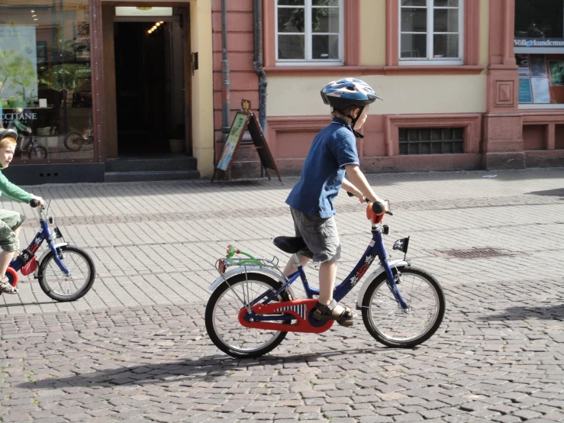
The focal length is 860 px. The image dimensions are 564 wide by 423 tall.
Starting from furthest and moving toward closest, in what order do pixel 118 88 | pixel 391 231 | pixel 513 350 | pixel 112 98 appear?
pixel 118 88, pixel 112 98, pixel 391 231, pixel 513 350

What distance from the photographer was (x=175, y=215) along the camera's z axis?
11.5 meters

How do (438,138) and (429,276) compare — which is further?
(438,138)

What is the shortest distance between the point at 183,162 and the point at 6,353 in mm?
9975

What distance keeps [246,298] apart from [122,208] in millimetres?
7118

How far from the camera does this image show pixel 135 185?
14477mm

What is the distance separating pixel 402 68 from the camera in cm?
1552

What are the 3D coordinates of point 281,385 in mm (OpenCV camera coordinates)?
(-4, 1002, 4922)

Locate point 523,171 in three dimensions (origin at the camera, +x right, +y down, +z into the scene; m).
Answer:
(4.50, -0.74, 15.92)

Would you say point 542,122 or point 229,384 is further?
point 542,122

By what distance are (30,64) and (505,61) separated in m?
8.58

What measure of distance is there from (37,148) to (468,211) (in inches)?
291

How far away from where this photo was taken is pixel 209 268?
8.30m

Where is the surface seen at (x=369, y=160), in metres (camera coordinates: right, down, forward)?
(1.58, -0.92, 15.60)

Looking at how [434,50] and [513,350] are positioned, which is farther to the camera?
[434,50]

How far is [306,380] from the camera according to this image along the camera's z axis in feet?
16.4

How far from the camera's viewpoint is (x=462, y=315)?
636cm

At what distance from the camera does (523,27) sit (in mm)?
16984

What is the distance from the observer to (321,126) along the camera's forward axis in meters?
15.3

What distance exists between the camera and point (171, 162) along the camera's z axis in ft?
50.4

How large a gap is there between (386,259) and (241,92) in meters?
9.86

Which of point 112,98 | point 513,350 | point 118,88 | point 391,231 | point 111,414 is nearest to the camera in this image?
point 111,414

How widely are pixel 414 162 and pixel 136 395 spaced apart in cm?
1171
